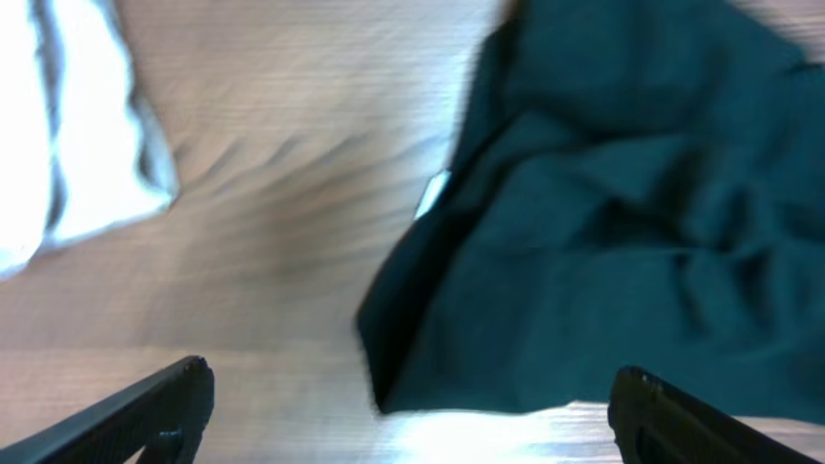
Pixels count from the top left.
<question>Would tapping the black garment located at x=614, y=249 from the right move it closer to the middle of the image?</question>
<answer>Yes</answer>
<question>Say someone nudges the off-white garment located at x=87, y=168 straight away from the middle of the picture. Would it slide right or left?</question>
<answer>Left</answer>
